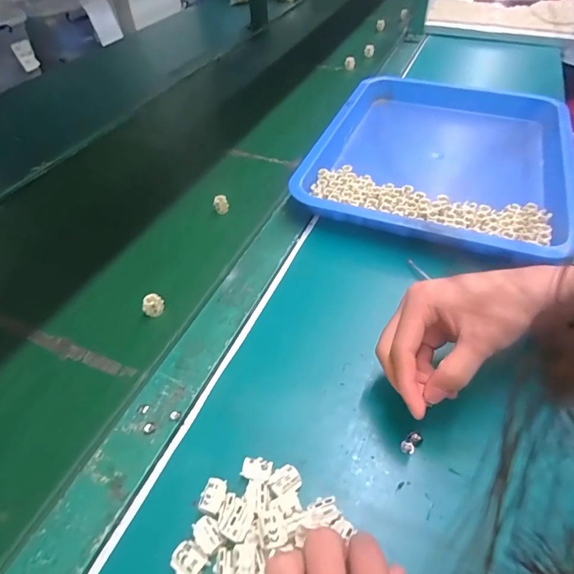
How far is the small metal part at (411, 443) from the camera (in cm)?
32.7
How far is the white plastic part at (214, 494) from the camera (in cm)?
29.4
